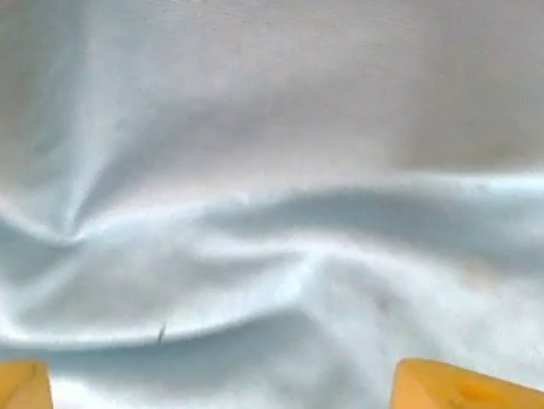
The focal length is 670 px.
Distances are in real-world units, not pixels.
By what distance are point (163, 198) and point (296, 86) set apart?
3.3 centimetres

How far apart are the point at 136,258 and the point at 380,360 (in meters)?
0.054

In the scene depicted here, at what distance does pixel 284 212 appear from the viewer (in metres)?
0.126

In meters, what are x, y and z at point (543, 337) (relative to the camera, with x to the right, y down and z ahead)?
(0.052, 0.025, 0.136)

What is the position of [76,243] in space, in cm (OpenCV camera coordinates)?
(-4.0, 0.8, 13.4)

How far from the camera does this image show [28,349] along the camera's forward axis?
0.480ft

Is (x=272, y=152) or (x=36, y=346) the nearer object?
(x=272, y=152)

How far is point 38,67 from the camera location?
0.117 metres

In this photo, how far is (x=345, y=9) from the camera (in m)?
0.105

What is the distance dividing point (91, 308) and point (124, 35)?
0.194 ft

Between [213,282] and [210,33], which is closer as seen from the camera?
[210,33]

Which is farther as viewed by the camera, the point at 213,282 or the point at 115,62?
the point at 213,282

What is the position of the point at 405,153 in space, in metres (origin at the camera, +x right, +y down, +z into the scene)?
(0.023, -0.009, 0.116)

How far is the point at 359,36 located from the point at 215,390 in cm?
8.3

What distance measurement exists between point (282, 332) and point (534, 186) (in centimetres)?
5.7

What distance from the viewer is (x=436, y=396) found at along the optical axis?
8.2 centimetres

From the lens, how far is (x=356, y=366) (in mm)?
144

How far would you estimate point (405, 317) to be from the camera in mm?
136

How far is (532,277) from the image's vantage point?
12.8 cm

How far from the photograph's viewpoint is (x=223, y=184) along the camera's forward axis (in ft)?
0.402
